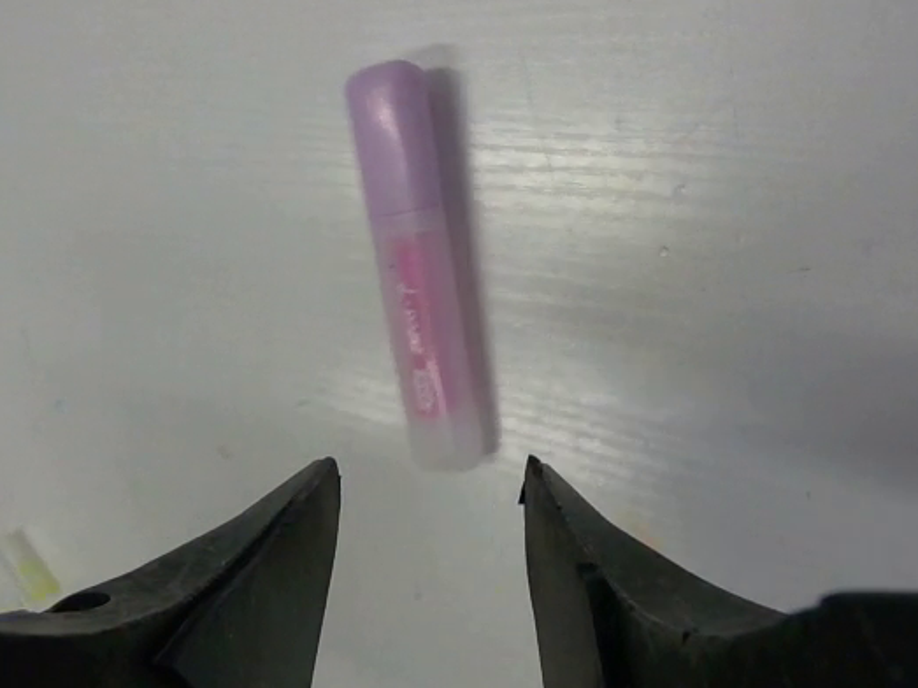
Measured from the fingertips, the purple cap located at [387, 93] is 106 mm away.
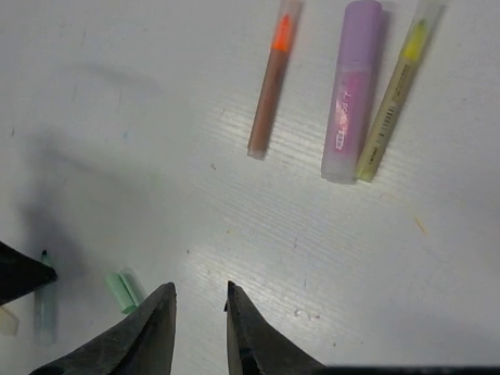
Measured from the fingertips, the pink-purple pen located at [351, 101] is 200 mm away.
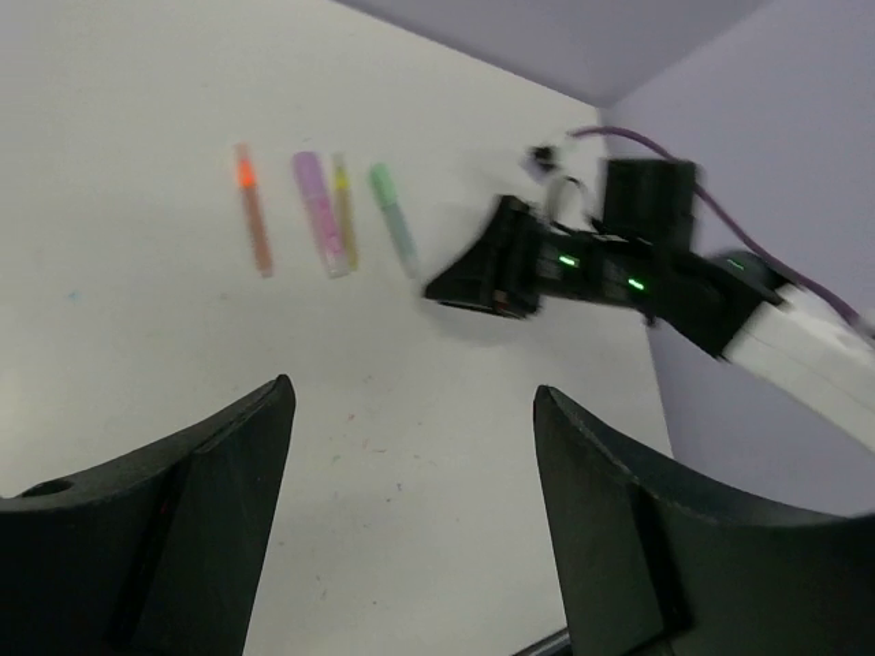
Measured from the fingertips, the mint green pen located at [380, 181] is 446 mm away.
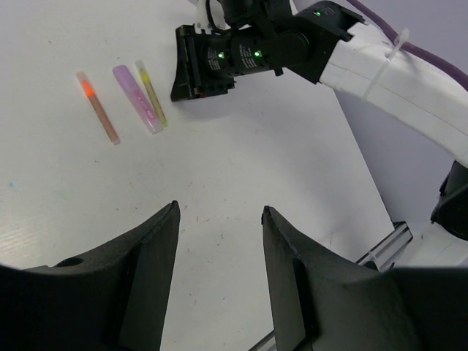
Measured from the fingertips, the orange pen located at [88, 89] is 380 mm away.
